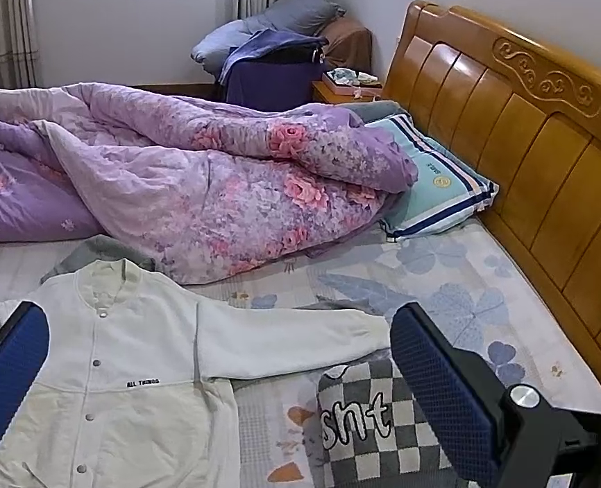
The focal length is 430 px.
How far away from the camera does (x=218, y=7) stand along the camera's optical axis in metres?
2.38

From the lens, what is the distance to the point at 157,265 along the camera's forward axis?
0.78m

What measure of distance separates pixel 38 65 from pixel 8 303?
7.573 feet

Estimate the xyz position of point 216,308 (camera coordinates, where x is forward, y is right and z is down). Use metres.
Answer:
(0.746, -0.146, 0.116)

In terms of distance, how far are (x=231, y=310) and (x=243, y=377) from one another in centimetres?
14.9

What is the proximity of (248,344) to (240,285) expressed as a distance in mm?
148

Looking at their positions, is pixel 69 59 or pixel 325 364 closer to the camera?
pixel 325 364

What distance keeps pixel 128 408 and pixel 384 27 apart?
1822 mm

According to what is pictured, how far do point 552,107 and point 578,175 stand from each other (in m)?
0.18

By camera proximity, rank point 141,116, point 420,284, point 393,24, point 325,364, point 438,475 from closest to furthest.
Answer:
point 438,475 < point 325,364 < point 420,284 < point 141,116 < point 393,24

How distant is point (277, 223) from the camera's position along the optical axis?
83.0 centimetres

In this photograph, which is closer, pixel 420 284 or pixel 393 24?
pixel 420 284

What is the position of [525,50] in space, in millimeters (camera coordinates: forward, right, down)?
(875, 586, -442)

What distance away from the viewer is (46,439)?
0.48 meters

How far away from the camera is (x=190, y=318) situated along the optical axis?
70.8 cm

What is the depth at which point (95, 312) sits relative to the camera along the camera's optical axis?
0.68m

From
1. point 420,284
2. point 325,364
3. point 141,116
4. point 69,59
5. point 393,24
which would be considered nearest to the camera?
point 325,364

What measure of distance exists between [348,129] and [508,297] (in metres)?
0.51

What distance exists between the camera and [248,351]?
0.68m

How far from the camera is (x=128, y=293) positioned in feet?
2.36

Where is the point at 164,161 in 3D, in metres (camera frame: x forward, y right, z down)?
(0.896, -0.298, -0.181)

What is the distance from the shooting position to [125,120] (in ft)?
3.61

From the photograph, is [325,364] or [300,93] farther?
[300,93]
